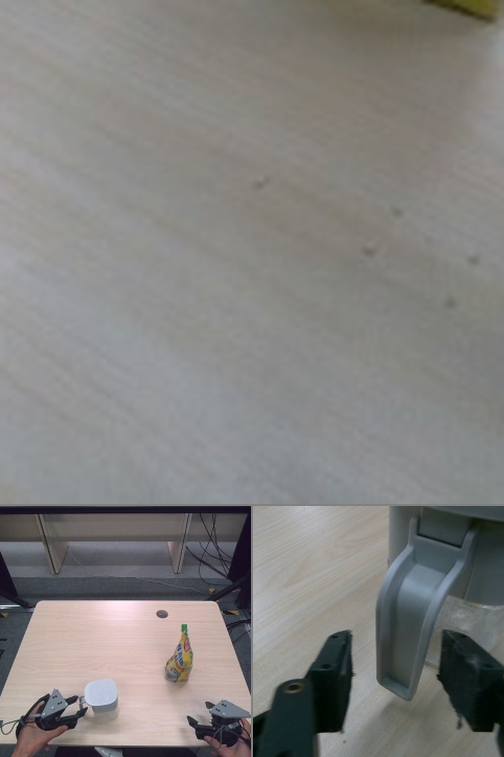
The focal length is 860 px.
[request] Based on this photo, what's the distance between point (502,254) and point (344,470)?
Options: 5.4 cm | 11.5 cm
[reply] 5.4 cm
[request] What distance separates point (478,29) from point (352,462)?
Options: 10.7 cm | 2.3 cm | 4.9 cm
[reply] 10.7 cm
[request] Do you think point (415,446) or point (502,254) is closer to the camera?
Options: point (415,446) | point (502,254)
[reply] point (415,446)
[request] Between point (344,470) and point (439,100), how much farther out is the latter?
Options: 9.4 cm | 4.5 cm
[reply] 4.5 cm
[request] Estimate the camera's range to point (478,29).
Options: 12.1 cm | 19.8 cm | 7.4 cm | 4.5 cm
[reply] 19.8 cm
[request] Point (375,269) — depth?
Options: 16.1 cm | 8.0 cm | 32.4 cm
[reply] 16.1 cm
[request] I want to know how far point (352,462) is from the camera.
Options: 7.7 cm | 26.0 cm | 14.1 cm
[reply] 14.1 cm
